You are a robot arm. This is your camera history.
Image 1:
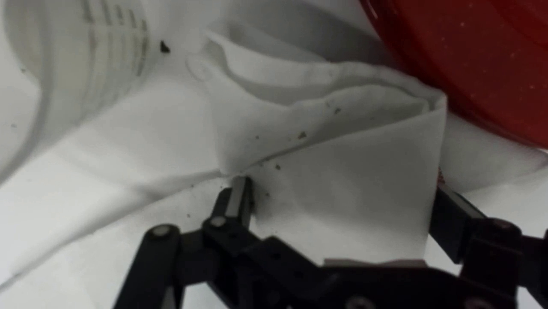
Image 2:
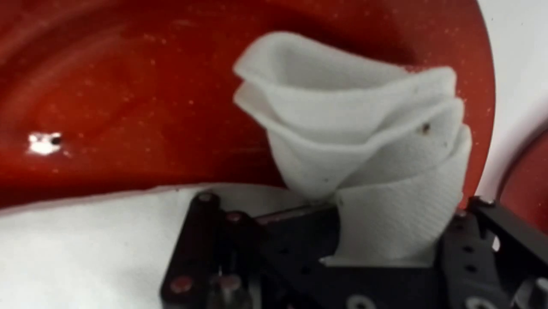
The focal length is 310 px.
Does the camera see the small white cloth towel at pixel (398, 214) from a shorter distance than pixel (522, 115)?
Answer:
yes
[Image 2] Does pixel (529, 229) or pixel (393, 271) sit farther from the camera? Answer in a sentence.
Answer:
The more distant is pixel (529, 229).
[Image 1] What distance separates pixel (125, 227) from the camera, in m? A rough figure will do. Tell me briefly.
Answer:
Approximately 0.17 metres.
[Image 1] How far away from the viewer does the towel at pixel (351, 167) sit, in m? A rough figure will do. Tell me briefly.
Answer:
Somewhere near 0.13 metres.
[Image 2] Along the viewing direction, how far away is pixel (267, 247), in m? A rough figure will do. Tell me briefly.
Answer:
0.10 metres from the camera.
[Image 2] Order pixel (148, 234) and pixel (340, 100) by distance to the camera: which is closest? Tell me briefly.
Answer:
Pixel (340, 100), by the look of it.
